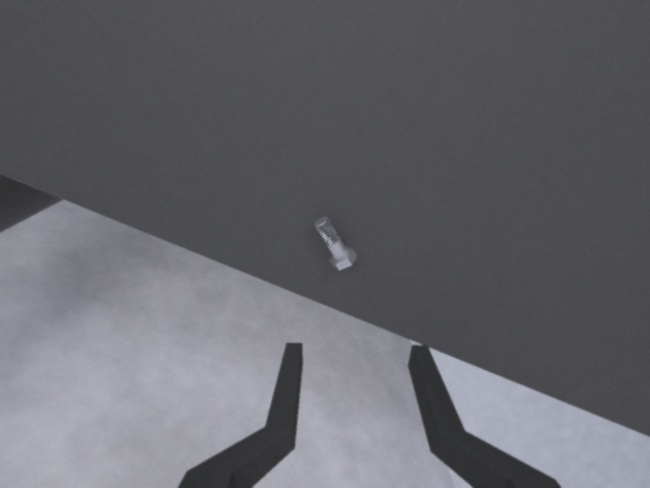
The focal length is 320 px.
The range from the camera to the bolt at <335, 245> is 16 cm.
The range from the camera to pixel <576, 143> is 14 cm.
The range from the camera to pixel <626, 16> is 12 cm.
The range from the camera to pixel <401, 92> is 13 cm.
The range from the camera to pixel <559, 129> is 14 cm.
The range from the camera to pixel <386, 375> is 69 cm.
